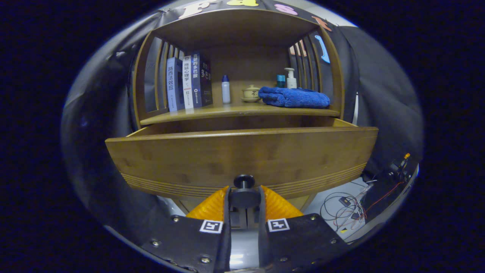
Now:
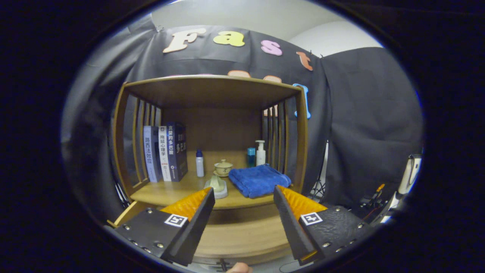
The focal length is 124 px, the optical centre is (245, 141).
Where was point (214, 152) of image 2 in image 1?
[241, 82]
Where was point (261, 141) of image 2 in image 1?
[291, 69]
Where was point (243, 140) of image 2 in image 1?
[271, 71]
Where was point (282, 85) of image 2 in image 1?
[303, 19]
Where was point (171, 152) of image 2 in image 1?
[195, 76]
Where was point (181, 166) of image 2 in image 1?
[205, 92]
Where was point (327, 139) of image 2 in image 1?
[356, 91]
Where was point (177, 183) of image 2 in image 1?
[200, 108]
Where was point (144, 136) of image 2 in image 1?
[167, 67]
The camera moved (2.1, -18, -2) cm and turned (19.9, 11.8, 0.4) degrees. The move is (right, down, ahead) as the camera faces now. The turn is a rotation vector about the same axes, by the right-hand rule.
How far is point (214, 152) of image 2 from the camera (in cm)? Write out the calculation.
Same point in image 1: (241, 82)
Lens distortion: too large to triangulate
Depth by eye ≈ 61.1 cm
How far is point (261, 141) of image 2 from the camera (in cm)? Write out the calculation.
Same point in image 1: (291, 69)
Lens distortion: too large to triangulate
Depth by eye ≈ 56.3 cm
